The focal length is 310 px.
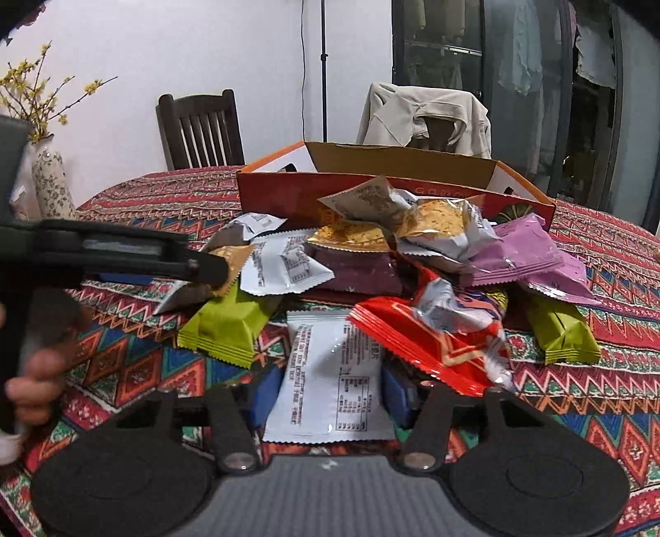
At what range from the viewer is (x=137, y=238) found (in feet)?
0.429

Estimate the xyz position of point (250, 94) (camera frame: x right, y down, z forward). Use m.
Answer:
(-0.344, -0.862, 1.060)

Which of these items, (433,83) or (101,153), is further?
(433,83)

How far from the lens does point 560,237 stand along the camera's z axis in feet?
1.085

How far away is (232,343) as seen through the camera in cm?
17.5

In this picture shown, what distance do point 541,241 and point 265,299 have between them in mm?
196

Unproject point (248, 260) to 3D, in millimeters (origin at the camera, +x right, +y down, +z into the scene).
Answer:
(-60, -28, 215)

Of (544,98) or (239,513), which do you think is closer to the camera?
(239,513)

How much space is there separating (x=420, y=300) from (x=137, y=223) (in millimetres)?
408

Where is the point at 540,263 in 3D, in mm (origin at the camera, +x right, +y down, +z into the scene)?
(138, -23, 167)

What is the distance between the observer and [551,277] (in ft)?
0.566

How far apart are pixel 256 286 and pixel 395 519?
0.172 meters

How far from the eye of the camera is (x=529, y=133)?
5.381 ft

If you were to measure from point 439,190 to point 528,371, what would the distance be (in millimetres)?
169

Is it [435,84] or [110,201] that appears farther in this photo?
[435,84]

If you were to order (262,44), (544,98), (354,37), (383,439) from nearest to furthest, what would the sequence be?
1. (383,439)
2. (262,44)
3. (354,37)
4. (544,98)

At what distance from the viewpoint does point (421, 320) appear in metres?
0.141

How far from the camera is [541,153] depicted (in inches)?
64.01

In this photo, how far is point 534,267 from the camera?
0.168 m

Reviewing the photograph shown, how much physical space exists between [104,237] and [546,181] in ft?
7.507

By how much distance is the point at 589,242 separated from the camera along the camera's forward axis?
1.073 ft

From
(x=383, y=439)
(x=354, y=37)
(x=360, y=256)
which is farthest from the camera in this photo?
(x=354, y=37)
